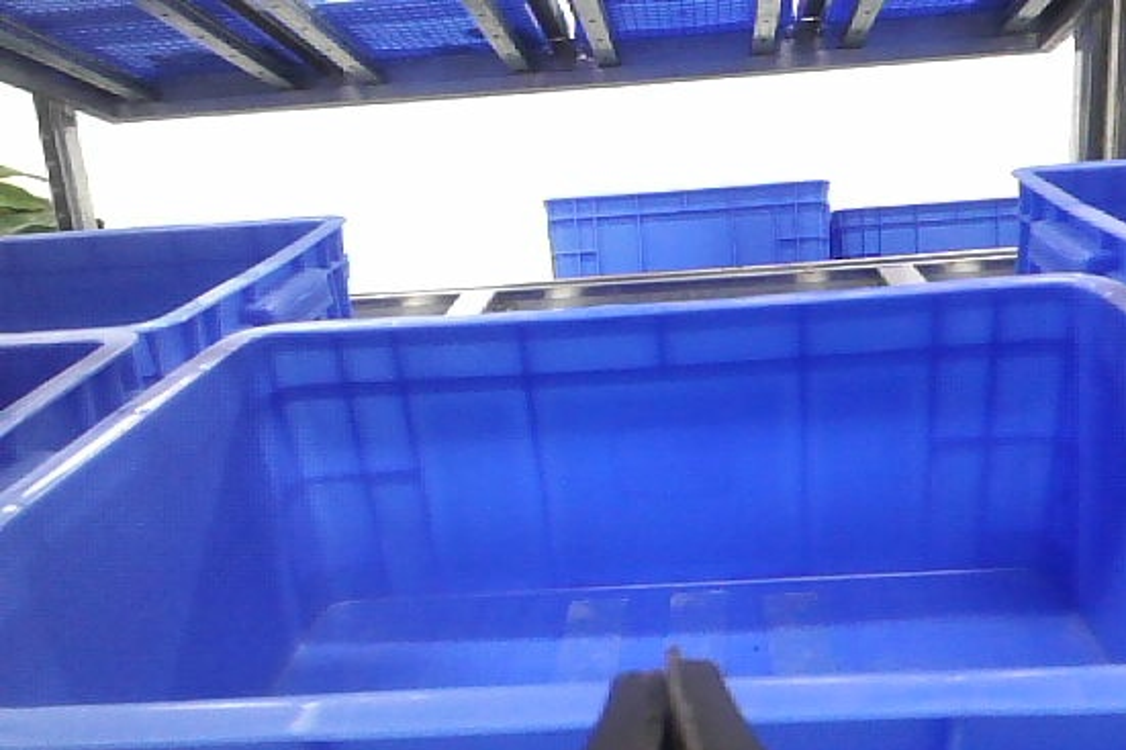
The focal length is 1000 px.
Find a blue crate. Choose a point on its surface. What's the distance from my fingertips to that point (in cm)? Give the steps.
Where the fingertips would meet: at (673, 743), depth ≈ 11.7 cm
Blue crate: at (765, 223), depth ≈ 151.1 cm
Ahead = object depth - fingertip depth = 151.1 - 11.7 = 139.4 cm
Right of the fingertips ≈ 17.4 cm
Down from the fingertips ≈ -39.7 cm
Total distance = √(ahead² + right² + down²) = √(139.4² + 17.4² + (-39.7)²) = 146.0 cm
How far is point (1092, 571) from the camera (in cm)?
48.4
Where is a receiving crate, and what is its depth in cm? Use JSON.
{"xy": [219, 297], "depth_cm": 58.8}
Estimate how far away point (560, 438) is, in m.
0.520
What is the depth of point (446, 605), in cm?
55.5
